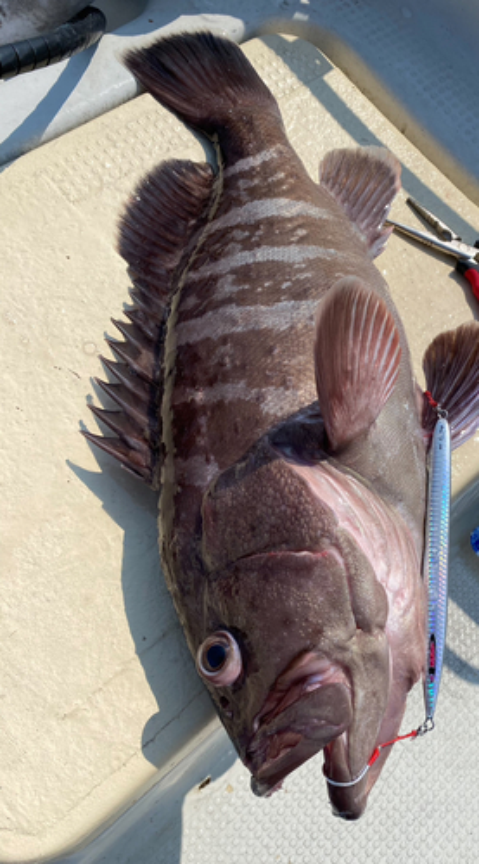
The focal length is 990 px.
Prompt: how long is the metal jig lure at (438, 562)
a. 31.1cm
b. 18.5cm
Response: b

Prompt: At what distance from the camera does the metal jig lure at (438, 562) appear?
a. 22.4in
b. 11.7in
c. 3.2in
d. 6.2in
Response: a

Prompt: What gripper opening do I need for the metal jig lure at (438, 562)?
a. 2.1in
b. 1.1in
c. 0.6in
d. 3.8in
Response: c

